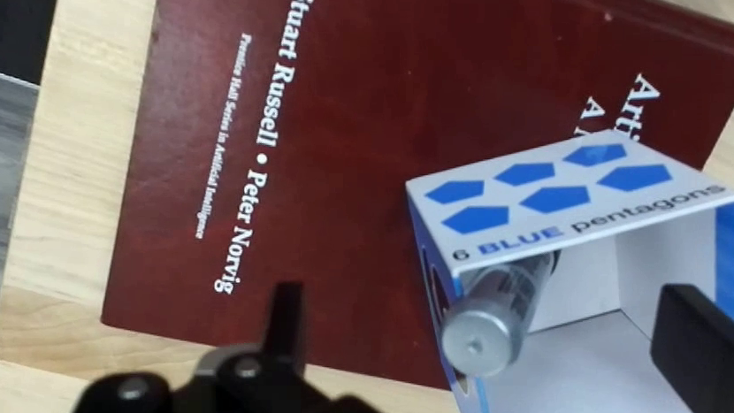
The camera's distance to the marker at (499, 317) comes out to 6.2 in.
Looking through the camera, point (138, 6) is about 11.0 in away.
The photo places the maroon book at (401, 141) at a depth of 10.7 in.
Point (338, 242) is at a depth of 11.2 in.
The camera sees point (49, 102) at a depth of 11.3 in.
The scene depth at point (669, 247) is 9.7 in.
